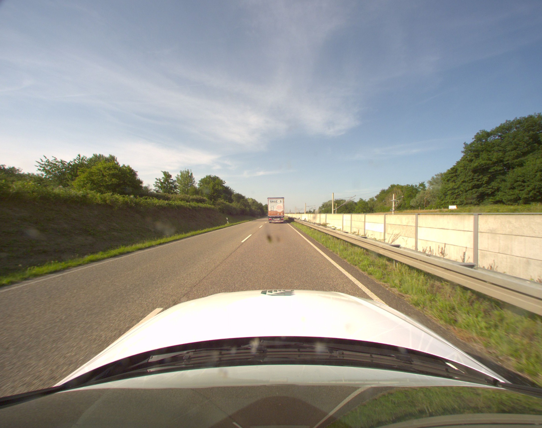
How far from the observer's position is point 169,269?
5.65 m

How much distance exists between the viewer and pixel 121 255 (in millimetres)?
7582

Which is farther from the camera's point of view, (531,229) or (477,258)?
(477,258)

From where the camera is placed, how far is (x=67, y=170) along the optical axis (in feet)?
132

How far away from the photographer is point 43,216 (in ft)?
30.9

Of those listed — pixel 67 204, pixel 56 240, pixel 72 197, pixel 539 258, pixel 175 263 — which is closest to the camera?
pixel 175 263

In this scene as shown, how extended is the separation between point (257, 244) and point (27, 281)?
23.6 feet

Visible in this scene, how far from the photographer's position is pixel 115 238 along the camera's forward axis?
36.9ft

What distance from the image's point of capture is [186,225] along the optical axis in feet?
69.6

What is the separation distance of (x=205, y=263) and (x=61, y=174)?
171 feet

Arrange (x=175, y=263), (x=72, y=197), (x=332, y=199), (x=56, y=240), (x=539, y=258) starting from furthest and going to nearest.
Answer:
(x=332, y=199)
(x=72, y=197)
(x=539, y=258)
(x=56, y=240)
(x=175, y=263)

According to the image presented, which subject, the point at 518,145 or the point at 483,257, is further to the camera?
the point at 518,145

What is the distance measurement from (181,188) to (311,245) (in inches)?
2706

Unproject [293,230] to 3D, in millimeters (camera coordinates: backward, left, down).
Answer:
(-18715, -1684, 1581)

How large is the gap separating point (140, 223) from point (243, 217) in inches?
1791

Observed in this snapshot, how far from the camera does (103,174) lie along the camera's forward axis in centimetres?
2807

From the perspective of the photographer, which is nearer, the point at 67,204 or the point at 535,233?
the point at 535,233

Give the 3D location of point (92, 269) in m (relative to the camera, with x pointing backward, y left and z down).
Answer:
(-5.69, 5.13, 1.56)

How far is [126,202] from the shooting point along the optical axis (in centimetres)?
1625

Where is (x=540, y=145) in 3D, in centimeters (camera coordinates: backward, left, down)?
(-4626, -6058, -1518)

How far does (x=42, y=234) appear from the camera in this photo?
27.5ft

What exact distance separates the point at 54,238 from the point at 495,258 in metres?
21.3

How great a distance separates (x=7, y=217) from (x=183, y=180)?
64485 millimetres
